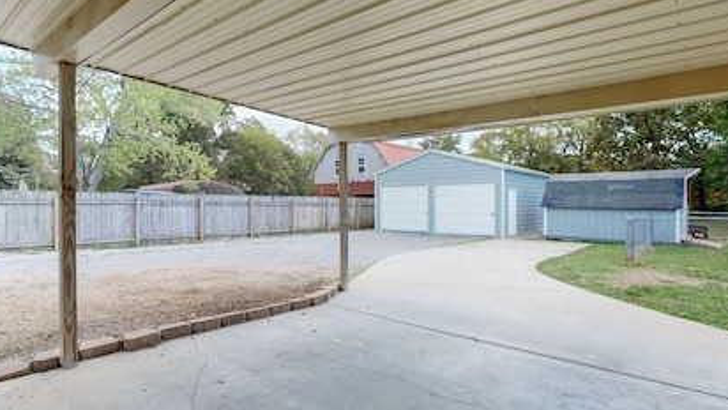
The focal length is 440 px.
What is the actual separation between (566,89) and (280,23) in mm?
2551

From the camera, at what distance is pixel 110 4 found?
2.29m

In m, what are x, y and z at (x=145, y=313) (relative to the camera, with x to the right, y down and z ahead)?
(-2.31, 1.15, 4.68)

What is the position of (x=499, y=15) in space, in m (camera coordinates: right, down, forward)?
(0.79, -1.10, 2.52)

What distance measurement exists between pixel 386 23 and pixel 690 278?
7197 millimetres

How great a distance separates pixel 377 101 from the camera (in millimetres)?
4545

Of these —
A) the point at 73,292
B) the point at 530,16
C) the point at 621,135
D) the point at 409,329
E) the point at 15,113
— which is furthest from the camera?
the point at 621,135

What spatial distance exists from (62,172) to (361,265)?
584cm

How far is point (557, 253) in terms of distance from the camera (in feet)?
34.4

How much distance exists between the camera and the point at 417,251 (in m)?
10.6

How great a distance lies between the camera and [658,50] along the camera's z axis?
2866 mm

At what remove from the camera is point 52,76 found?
3363mm

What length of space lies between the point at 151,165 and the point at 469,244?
17.4m

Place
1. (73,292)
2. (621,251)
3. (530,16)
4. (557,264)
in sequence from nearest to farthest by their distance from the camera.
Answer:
(530,16)
(73,292)
(557,264)
(621,251)

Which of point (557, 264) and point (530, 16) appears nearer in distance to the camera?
point (530, 16)

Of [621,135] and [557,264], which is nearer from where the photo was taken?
[557,264]

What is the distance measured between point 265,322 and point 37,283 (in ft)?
13.7

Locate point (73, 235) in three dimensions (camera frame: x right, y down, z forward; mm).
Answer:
(-2098, 225, 3205)

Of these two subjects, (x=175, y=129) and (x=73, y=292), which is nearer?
(x=73, y=292)

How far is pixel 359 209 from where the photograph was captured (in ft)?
60.0

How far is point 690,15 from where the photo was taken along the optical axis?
7.78 feet

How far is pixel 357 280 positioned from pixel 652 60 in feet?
15.9
